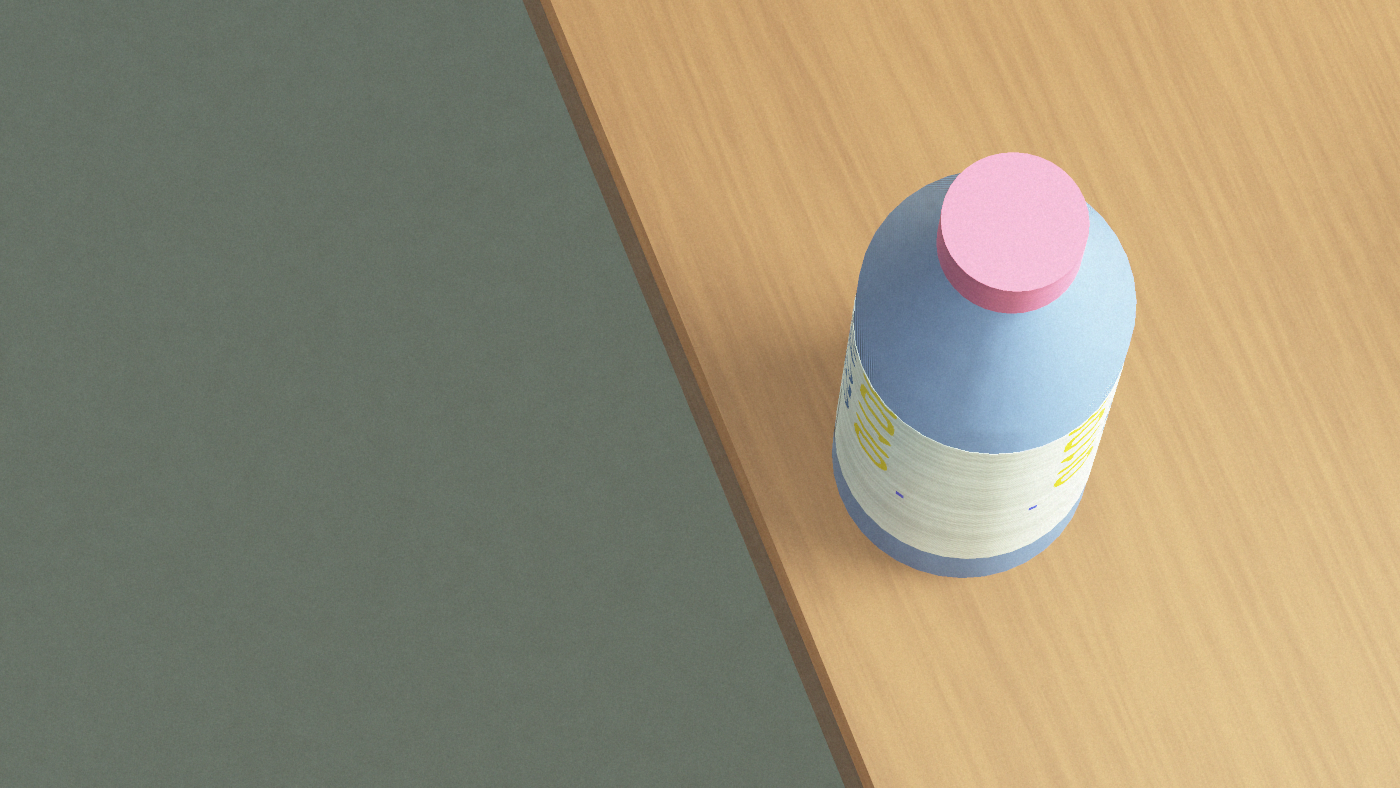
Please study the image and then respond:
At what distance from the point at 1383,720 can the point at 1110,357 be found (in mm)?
138

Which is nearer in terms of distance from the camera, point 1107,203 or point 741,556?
point 1107,203

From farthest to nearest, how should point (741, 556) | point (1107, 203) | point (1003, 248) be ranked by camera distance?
point (741, 556), point (1107, 203), point (1003, 248)

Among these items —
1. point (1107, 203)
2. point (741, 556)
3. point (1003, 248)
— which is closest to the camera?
point (1003, 248)

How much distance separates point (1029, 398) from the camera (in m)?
1.095

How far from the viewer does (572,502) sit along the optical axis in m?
2.020

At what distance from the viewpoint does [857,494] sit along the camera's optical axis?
1.184m

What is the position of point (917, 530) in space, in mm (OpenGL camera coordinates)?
(48, -30, -1173)

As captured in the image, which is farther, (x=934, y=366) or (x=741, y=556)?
(x=741, y=556)

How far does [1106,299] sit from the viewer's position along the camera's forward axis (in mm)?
1096

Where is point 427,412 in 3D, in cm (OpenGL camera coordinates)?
(-10.4, -0.7, -203.1)

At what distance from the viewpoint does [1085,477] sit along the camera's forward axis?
1177mm

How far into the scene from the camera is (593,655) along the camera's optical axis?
2001mm

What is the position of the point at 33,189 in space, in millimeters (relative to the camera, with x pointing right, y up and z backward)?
(-259, 79, -2056)

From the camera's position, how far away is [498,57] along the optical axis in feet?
6.822

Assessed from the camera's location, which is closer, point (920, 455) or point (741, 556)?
point (920, 455)

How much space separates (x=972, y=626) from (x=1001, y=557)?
0.060ft

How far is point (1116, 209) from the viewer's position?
4.031 ft

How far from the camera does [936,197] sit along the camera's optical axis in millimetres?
1103

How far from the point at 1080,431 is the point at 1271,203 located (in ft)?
0.431

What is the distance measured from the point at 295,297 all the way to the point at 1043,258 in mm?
1006

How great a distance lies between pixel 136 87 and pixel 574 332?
0.199 meters
